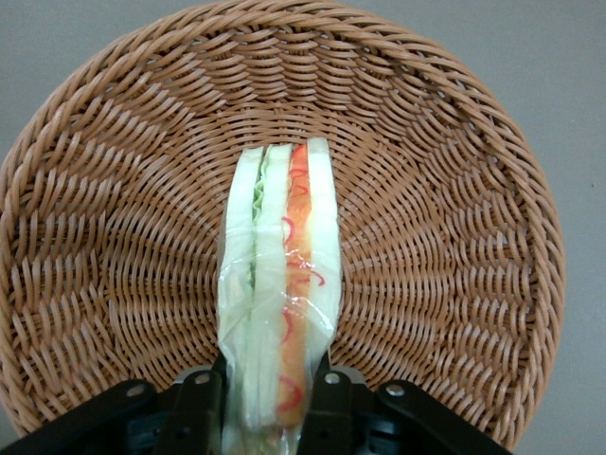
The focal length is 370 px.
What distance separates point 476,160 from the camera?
196mm

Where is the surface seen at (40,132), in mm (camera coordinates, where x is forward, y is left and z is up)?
(172, 125, 47)

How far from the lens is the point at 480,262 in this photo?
0.213 meters

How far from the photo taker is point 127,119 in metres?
0.194

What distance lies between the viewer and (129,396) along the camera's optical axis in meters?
0.106

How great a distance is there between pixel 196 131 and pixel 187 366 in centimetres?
14.2

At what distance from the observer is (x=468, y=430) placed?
92 mm

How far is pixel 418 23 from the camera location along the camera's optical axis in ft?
0.765

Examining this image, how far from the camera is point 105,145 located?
196 mm

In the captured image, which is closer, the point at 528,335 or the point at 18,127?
the point at 528,335

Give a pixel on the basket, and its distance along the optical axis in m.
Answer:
[114,237], 0.217 m

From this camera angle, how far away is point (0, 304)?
17.5 centimetres

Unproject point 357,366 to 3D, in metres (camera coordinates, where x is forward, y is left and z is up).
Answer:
(0.228, -0.032, -0.083)

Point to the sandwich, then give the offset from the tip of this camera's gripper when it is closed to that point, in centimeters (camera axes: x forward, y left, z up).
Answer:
(279, 285), offset (-2.3, -0.2, 3.2)

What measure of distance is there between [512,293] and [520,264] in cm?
1.7

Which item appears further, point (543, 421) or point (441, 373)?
point (543, 421)

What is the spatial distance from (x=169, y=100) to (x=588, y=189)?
0.272 meters

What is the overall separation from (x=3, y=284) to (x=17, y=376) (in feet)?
0.152

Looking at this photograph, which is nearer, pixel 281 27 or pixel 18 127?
pixel 281 27
